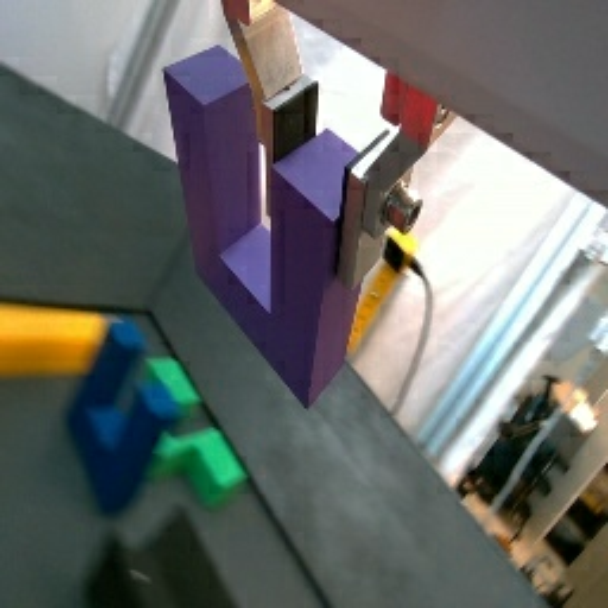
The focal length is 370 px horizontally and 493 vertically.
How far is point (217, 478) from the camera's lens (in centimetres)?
42.3

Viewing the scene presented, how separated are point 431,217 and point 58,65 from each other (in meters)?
0.90

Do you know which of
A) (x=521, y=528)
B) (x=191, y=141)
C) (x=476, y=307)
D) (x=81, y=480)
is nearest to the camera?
(x=191, y=141)

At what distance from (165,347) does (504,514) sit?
3.27 metres

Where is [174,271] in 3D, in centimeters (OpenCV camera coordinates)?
(-21.1, -4.5, 64.2)

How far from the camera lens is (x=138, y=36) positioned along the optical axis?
92.7cm

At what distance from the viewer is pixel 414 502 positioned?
1.635ft

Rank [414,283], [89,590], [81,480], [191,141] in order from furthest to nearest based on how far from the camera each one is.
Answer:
[414,283] → [81,480] → [89,590] → [191,141]

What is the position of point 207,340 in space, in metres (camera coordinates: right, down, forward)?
(-0.140, 0.040, 0.587)

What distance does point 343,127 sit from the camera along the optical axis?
2.198ft

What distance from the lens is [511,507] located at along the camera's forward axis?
9.821ft

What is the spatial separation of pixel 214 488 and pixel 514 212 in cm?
52.3

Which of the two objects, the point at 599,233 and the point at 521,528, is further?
the point at 521,528

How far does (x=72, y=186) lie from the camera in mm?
492

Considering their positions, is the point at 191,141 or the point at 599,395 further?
the point at 599,395

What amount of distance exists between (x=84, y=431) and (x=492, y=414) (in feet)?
1.77

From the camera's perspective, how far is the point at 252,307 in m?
0.19

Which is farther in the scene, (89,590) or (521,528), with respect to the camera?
(521,528)

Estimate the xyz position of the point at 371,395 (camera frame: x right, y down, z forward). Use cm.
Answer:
(11.4, 10.2, 56.7)

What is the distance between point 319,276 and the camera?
13.9cm

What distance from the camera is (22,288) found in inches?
17.29

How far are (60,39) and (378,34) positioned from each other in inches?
41.59
